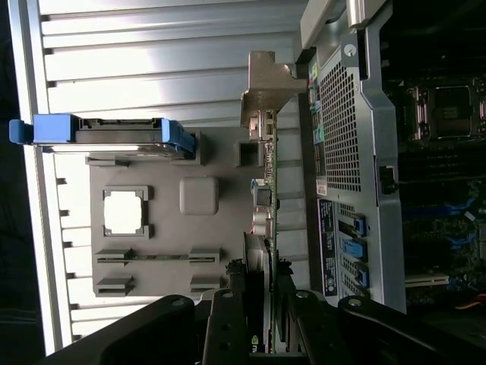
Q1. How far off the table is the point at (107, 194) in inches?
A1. Roughly 0.9 inches

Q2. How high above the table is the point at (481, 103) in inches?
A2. Roughly 0.6 inches

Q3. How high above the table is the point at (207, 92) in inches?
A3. Roughly 0.0 inches

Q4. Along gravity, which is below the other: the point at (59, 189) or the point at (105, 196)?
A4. The point at (59, 189)

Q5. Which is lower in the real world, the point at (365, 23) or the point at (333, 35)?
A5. The point at (333, 35)

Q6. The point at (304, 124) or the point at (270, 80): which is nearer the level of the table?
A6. The point at (304, 124)

